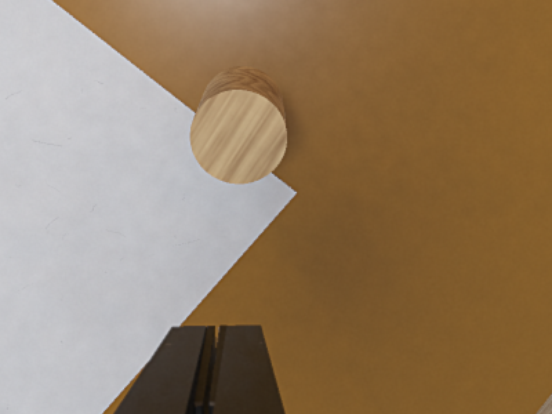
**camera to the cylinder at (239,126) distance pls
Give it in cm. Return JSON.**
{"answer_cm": 28.9}

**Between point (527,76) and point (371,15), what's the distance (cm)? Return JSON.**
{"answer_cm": 8.1}

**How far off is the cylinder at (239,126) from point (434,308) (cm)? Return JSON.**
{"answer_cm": 16.2}

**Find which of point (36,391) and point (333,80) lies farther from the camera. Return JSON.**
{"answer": "point (36,391)"}

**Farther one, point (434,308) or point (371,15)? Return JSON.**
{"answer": "point (434,308)"}

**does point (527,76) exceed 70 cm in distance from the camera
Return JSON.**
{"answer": false}

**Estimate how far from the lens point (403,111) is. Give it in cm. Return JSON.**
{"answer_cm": 34.8}

